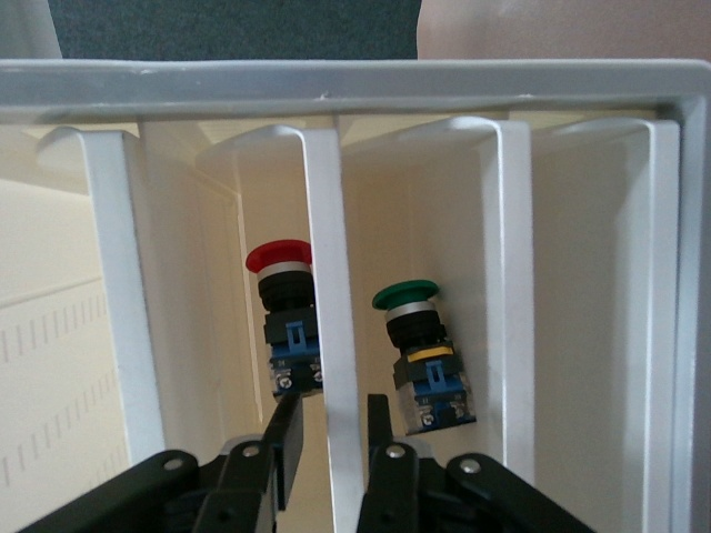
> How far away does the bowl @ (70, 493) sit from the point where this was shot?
I don't see any bowl in this image.
